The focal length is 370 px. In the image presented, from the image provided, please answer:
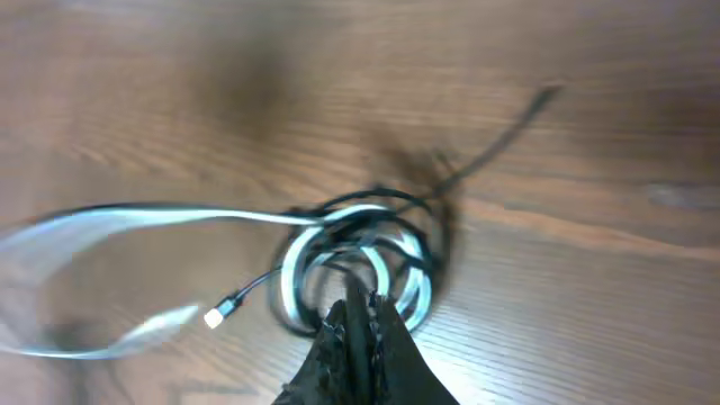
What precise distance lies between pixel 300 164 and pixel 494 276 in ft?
0.636

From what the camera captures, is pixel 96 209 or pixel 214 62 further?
pixel 96 209

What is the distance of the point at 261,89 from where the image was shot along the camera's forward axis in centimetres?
37.6

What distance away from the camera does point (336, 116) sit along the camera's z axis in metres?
0.337

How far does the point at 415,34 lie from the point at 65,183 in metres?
0.495

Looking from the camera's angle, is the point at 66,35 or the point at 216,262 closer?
the point at 216,262

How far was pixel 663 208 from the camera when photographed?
0.232 m

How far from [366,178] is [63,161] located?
455 millimetres

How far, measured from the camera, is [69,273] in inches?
18.25

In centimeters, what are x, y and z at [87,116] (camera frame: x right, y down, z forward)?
(-36.8, -11.5, 49.4)

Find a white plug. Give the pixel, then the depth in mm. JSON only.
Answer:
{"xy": [216, 317], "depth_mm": 357}

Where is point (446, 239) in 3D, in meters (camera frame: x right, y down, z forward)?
(0.069, 0.030, 0.283)

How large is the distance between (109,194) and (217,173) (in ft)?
0.577

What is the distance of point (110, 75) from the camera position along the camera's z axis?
48.5 cm

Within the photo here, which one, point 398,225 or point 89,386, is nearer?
point 398,225

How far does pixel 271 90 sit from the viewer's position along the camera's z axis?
0.371 metres

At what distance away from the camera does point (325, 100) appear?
0.344 meters

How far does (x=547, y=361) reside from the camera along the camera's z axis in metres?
0.246
